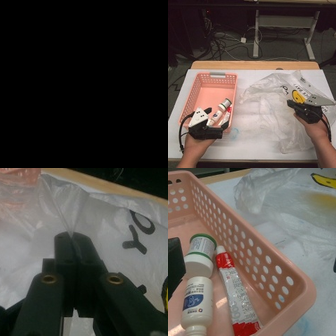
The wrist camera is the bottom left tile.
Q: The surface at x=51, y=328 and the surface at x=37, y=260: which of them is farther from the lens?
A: The surface at x=37, y=260
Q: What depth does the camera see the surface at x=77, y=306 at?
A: About 3.2 inches
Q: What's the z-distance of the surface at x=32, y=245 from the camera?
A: About 11.2 inches
